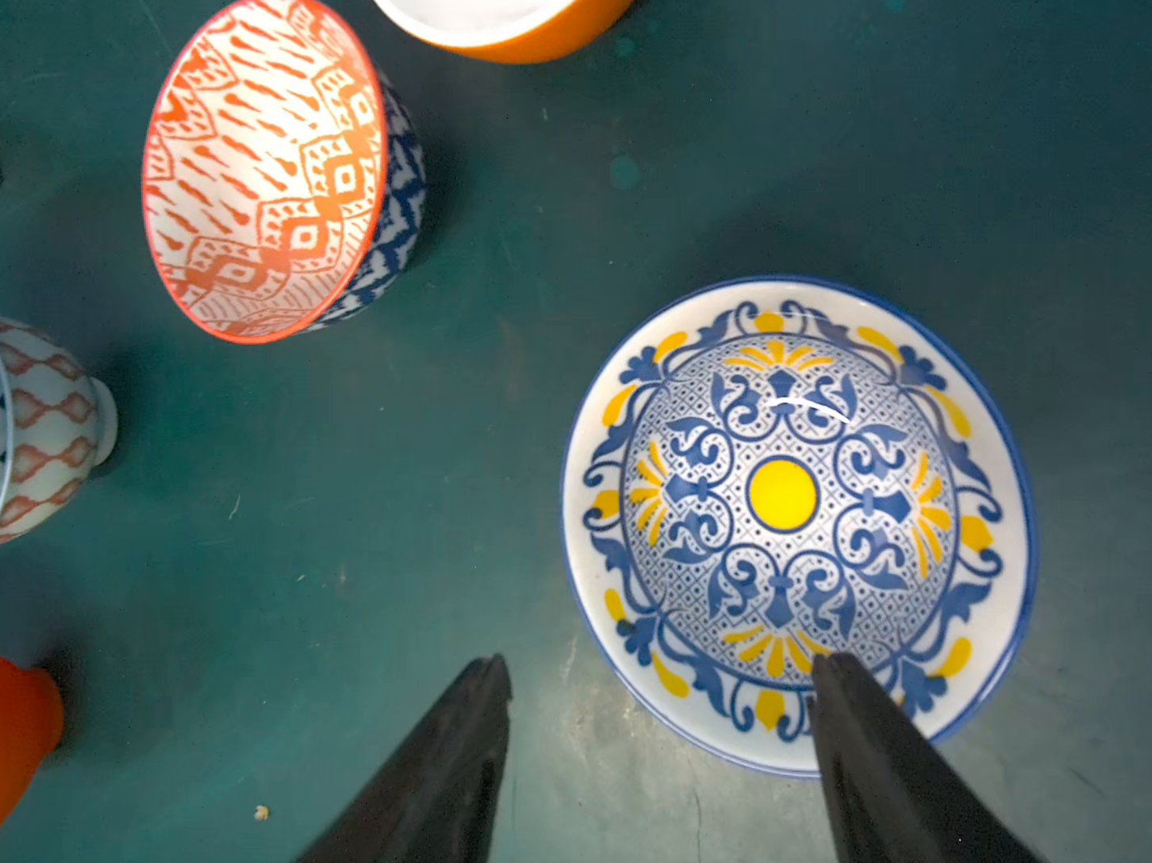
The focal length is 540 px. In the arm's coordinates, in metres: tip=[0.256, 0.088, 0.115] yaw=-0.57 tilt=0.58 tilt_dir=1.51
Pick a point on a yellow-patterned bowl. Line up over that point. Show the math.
Yellow-patterned bowl: at (781, 491)
Going straight down, the gripper lands at: (744, 567)
Gap right in the picture ~ 0.013 m
Gap up in the picture ~ 0.025 m
Picture right, in the arm's axes = (cos(yaw), sin(yaw)) = (cos(-0.57), sin(-0.57)) = (0.842, -0.540)
Picture up, in the arm's axes = (-sin(yaw), cos(yaw)) = (0.540, 0.842)
Move = gap right * picture right + gap up * picture up = 0.013 * (0.842, -0.540) + 0.025 * (0.540, 0.842) = (0.024, 0.014) m
Goal = tip + move = (0.256, 0.088) + (0.024, 0.014) = (0.280, 0.102) m
Distance to move = sqrt(0.024**2 + 0.014**2) = 0.028 m
Lined up before the move (within 0.02 m)? 0.028 >= 0.02, so no
